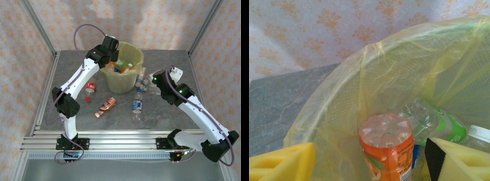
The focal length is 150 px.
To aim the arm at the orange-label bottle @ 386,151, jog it 2 cm right and 5 cm down.
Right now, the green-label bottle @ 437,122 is 14 cm from the gripper tips.
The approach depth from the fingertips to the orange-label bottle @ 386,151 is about 4 cm.
